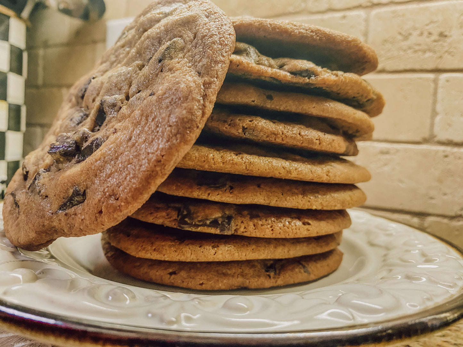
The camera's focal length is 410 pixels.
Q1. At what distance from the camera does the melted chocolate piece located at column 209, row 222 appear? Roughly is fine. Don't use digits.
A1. Six inches

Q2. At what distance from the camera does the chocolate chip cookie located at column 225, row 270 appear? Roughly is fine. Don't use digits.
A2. Six inches

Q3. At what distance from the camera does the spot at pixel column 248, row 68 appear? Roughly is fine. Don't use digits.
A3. Five inches

